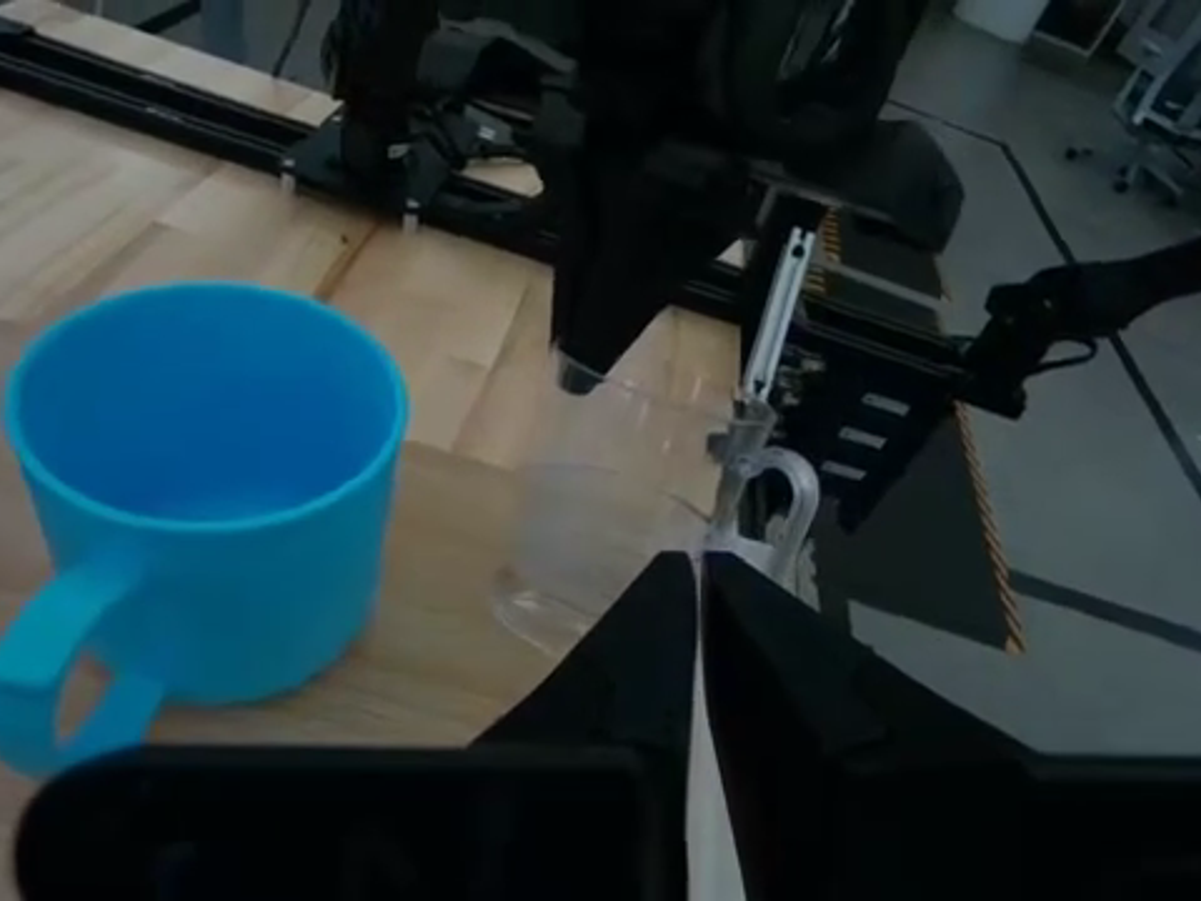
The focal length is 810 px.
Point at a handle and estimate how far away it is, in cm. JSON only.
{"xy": [28, 664], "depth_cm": 15.0}
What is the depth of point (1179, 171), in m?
4.388
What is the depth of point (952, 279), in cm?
288.6
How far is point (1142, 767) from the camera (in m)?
0.035
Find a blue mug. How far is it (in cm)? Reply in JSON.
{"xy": [206, 409], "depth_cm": 23.8}
